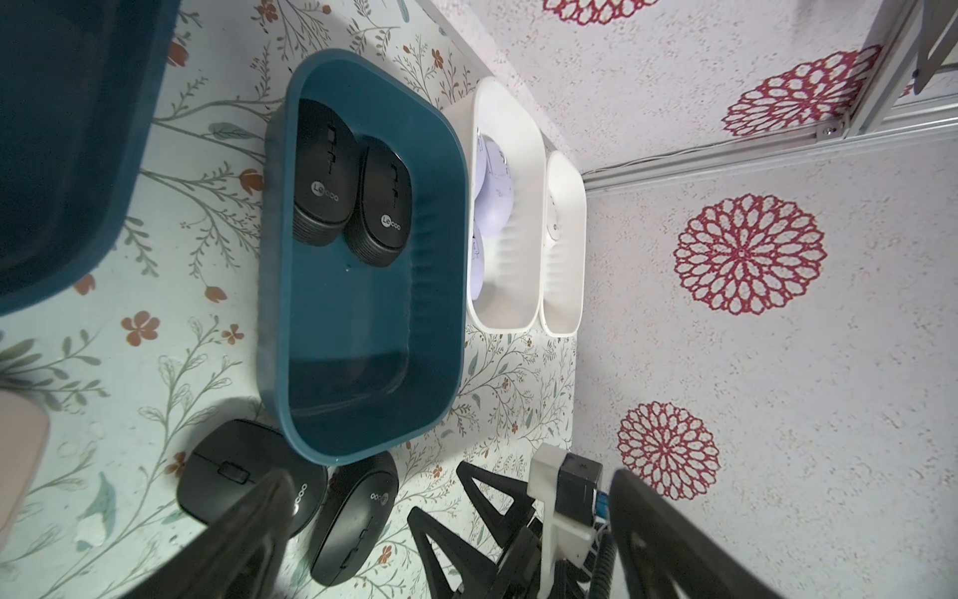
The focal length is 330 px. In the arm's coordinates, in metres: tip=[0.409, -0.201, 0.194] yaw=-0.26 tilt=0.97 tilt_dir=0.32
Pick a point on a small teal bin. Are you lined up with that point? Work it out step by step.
Small teal bin: pixel (360, 329)
Where the gripper would land if it went straight down: (228, 383)
Offset right in the picture ≈ 0.098 m
Offset up in the picture ≈ 0.025 m
Picture right, in the arm's axes = (cos(yaw), sin(yaw)) = (cos(-0.26), sin(-0.26)) = (0.966, -0.257)
Picture up, in the arm's axes = (-sin(yaw), cos(yaw)) = (0.257, 0.966)
Move = offset right × picture right + offset up × picture up = 0.098 × (0.966, -0.257) + 0.025 × (0.257, 0.966) = (0.101, -0.001) m
New position = tip + move = (0.409, -0.201) + (0.101, -0.001) = (0.510, -0.202) m
Length of the move = √(0.101² + (-0.001)²) = 0.101 m
Lined up (within 0.02 m)? 0.101 ≥ 0.02, so no
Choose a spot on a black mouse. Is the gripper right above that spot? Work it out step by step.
Black mouse: pixel (237, 454)
Where the gripper would land if it went straight down: (228, 383)
Offset right in the picture ≈ 0.000 m
Offset up in the picture ≈ -0.038 m
Picture right, in the arm's axes = (cos(yaw), sin(yaw)) = (cos(-0.26), sin(-0.26)) = (0.966, -0.257)
Picture up, in the arm's axes = (-sin(yaw), cos(yaw)) = (0.257, 0.966)
Move = offset right × picture right + offset up × picture up = 0.000 × (0.966, -0.257) + (-0.038) × (0.257, 0.966) = (-0.010, -0.037) m
New position = tip + move = (0.409, -0.201) + (-0.010, -0.037) = (0.399, -0.238) m
Length of the move = √((-0.010)² + (-0.037)²) = 0.038 m
Lined up (within 0.02 m)? 0.038 ≥ 0.02, so no
